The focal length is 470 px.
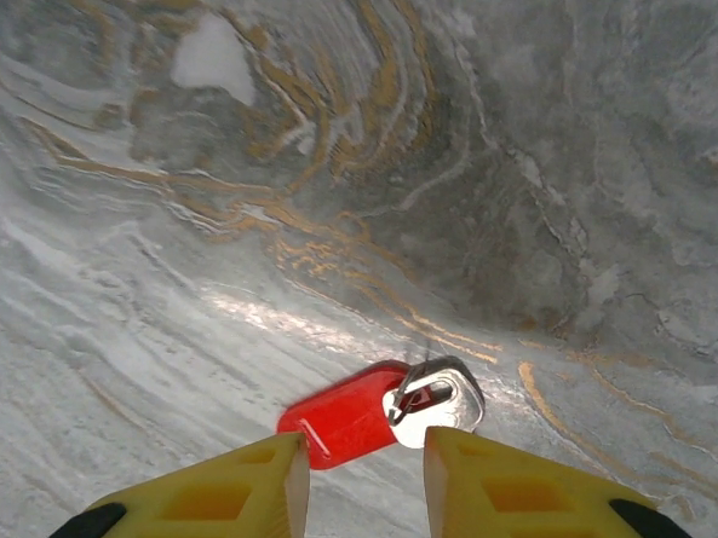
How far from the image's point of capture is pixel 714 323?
0.104 metres

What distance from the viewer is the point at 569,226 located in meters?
0.105

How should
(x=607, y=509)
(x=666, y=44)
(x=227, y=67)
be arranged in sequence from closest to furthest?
(x=607, y=509) → (x=666, y=44) → (x=227, y=67)

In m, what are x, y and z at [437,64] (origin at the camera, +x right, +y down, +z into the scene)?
(0.017, -0.044, 0.101)

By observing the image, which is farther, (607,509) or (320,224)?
(320,224)

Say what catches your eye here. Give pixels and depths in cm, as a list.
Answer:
- loose key (343, 418): 13.1 cm

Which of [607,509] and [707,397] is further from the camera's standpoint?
[707,397]

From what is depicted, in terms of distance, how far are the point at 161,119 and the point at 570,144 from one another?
0.319ft

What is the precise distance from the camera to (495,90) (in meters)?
0.100

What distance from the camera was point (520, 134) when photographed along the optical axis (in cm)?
10.2

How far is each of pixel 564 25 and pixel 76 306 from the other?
0.492 ft

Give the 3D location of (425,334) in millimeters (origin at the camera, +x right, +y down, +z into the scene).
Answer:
(17, 17, 121)

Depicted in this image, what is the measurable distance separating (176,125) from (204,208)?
0.071 ft

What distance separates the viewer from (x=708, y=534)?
0.395 feet

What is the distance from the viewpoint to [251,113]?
113 mm

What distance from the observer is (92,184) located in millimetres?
129

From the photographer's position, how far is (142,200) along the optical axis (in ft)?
0.419

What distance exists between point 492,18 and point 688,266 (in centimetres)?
6.8
